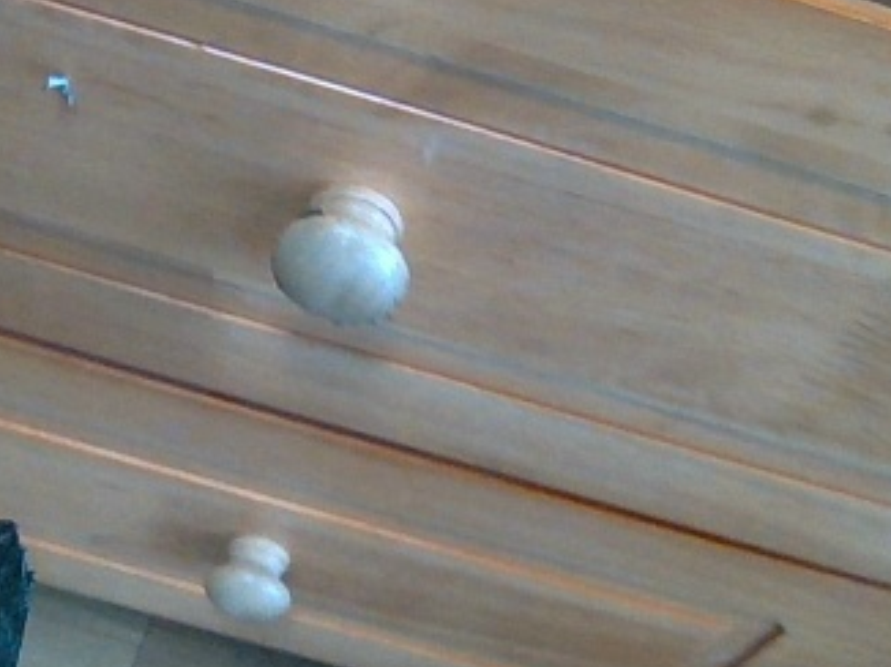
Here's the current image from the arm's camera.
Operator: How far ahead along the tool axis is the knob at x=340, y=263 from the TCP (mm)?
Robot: about 96 millimetres
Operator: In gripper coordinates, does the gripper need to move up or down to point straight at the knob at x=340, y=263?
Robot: down
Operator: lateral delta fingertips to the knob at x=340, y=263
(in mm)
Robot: left 13 millimetres
